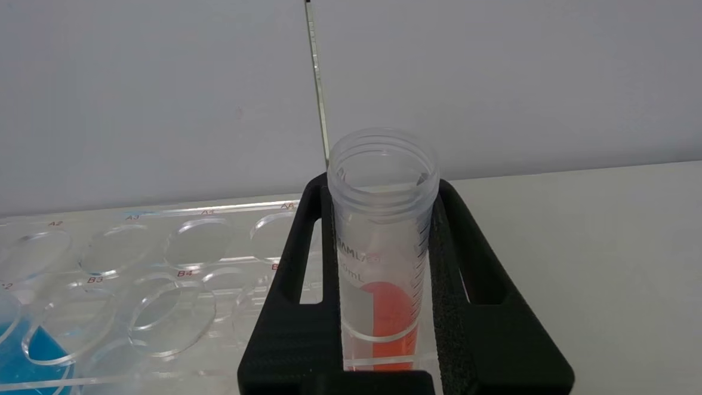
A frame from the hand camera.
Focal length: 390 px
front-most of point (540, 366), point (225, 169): point (540, 366)
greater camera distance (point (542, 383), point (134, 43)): point (134, 43)
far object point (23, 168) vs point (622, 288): point (23, 168)
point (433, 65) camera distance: 25.9 centimeters
